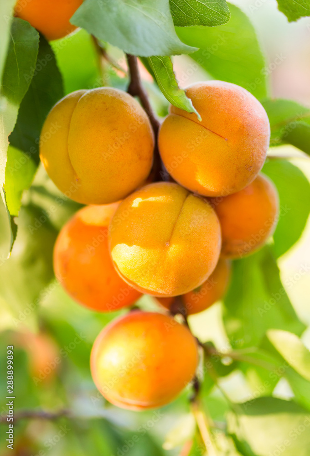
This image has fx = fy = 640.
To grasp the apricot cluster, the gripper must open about 0.085 m.
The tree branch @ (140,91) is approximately 0.006 m in width.
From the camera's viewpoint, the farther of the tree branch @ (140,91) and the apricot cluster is the tree branch.
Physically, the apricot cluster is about 0.126 m in length.
